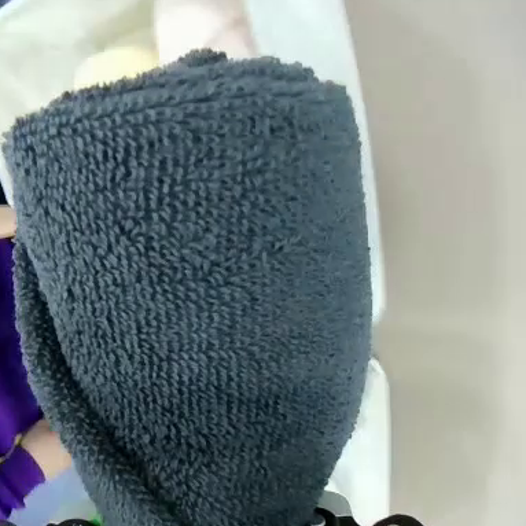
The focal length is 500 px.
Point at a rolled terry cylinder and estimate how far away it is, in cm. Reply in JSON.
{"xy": [191, 323], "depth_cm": 7.9}
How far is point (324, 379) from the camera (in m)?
0.091
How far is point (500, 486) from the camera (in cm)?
36.8
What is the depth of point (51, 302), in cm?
8.3
